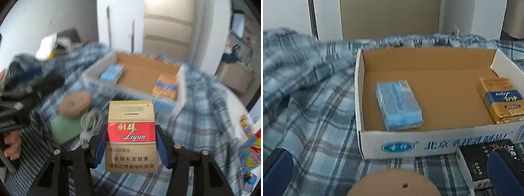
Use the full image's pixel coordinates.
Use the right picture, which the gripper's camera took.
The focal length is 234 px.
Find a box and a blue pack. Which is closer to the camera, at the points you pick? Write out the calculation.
Box: pixel (429, 141), depth ~ 21.8 cm
Blue pack: pixel (399, 105), depth ~ 26.5 cm
Depths: 21.8 < 26.5
Closer to the camera: box
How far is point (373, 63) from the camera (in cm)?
36.8
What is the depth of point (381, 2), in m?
1.113
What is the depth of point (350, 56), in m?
0.406
